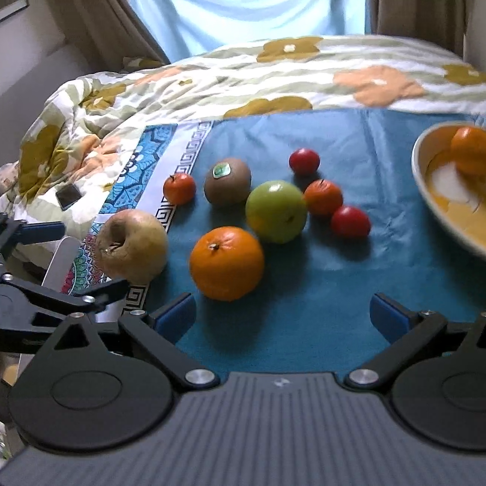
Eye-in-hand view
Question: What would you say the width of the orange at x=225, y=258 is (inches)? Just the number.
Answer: 2.4

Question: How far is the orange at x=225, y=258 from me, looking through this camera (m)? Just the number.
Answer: 0.202

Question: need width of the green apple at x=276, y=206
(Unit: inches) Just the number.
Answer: 2.0

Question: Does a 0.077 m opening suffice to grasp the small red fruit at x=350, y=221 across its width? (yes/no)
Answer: Yes

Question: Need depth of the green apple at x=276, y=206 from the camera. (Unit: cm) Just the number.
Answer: 22.8

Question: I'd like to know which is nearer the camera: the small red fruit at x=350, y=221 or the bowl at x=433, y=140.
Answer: small red fruit

